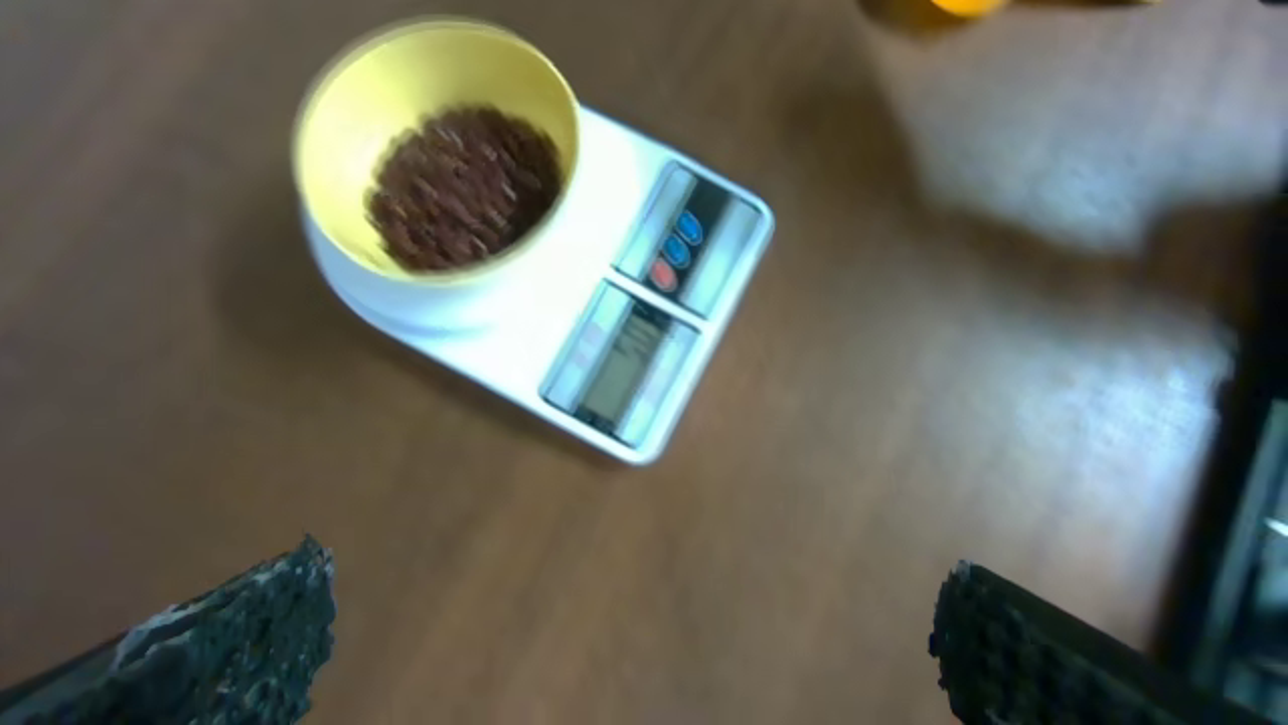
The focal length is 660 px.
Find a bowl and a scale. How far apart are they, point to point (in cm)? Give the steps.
Bowl: at (435, 63), depth ≈ 29.9 cm
Scale: at (588, 333), depth ≈ 32.0 cm
Difference in the image plane ≈ 14.1 cm
Depth difference = 32.0 - 29.9 = 2.1 cm
Distance = √(difference in the image plane² + depth difference²) = √(14.1² + 2.1²) = 14.3 cm
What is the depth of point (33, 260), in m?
0.351
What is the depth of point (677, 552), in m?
0.318
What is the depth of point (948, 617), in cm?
9.9
